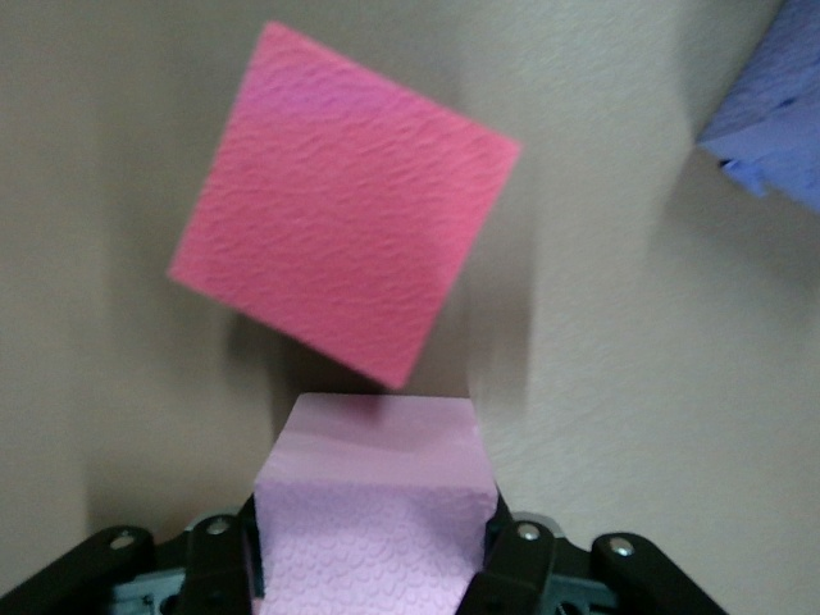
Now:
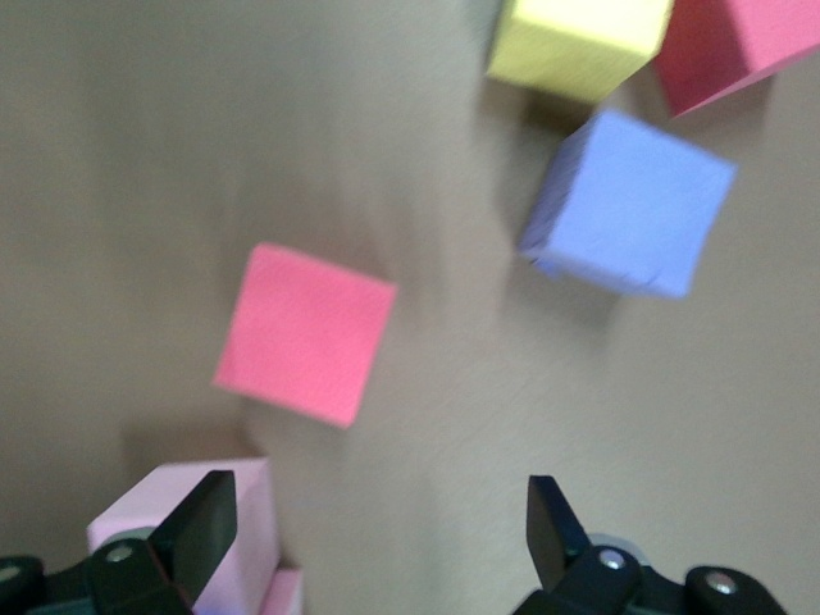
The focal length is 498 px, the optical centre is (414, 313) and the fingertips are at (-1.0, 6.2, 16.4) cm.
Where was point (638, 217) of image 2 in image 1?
out of view
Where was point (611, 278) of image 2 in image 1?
out of view
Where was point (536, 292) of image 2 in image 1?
[715, 220]
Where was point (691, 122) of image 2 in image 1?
out of view
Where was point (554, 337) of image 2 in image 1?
[729, 296]
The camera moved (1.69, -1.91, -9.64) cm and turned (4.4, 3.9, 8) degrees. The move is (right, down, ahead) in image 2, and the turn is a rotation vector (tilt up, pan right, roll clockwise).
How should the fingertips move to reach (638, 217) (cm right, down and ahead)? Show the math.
Match in image 1: out of view, so can't triangulate
Estimated depth ≈ 20.1 cm
Right of the camera = (x - centre x) × depth / focal length = (638 - 414) × 20.1 / 498 = 9.0 cm
Down from the camera = (y - centre y) × depth / focal length = (217 - 313) × 20.1 / 498 = -3.9 cm
From the fingertips = (right, down, depth) - fingertips = (9.0, -3.9, 20.1) - (-1.0, 6.2, 16.4) = (10.0, -10.1, 3.7) cm
Between the fingers? no
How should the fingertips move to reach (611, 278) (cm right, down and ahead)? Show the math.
Match in image 1: out of view, so can't triangulate
Estimated depth ≈ 21.6 cm
Right of the camera = (x - centre x) × depth / focal length = (611 - 414) × 21.6 / 498 = 8.5 cm
Down from the camera = (y - centre y) × depth / focal length = (278 - 313) × 21.6 / 498 = -1.5 cm
From the fingertips = (right, down, depth) - fingertips = (8.5, -1.5, 21.6) - (-1.0, 6.2, 16.4) = (9.5, -7.7, 5.2) cm
Between the fingers? no
